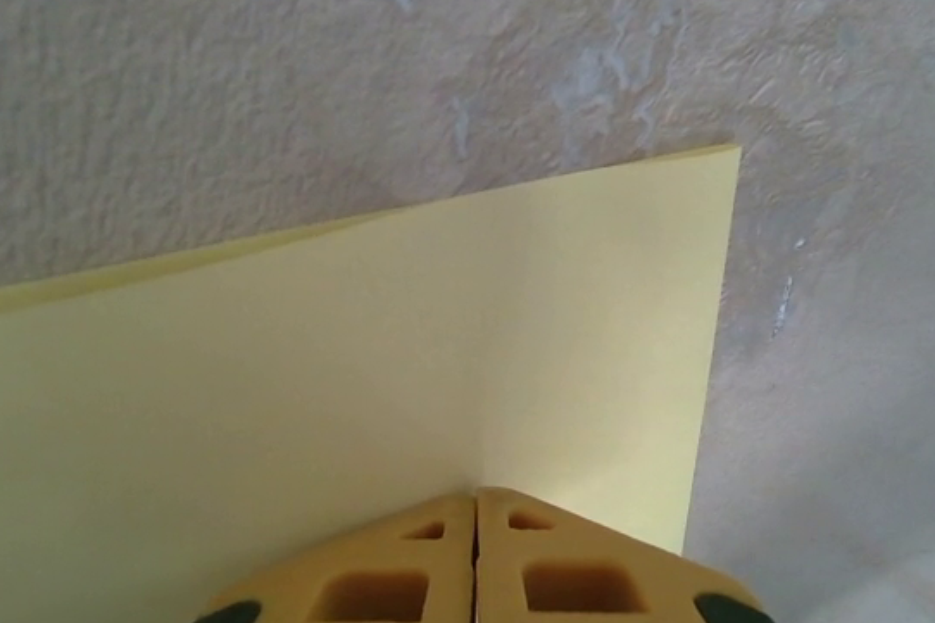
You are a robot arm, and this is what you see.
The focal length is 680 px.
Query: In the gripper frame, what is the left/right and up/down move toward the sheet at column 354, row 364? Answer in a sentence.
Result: Adjust 0.5 inches to the left and 1.2 inches up.
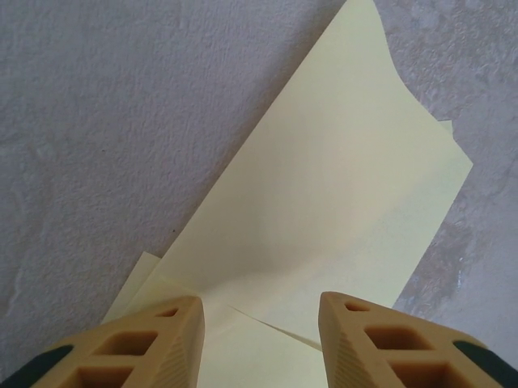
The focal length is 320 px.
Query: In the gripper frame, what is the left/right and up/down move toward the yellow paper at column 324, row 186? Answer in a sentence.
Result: Adjust 0.9 inches to the right and 1.0 inches up.
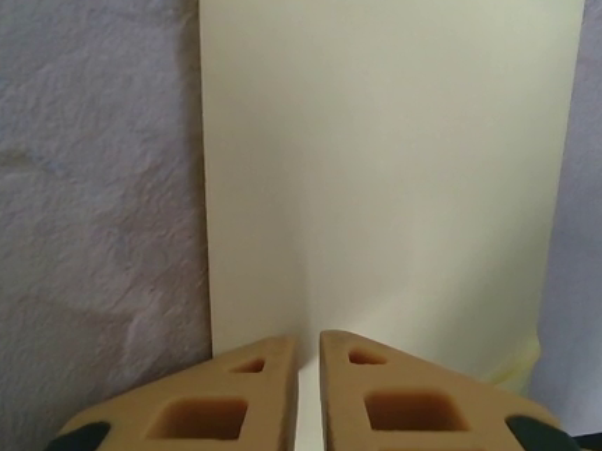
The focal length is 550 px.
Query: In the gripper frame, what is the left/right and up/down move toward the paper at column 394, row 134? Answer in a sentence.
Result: Adjust 0.6 inches to the right and 1.3 inches up.
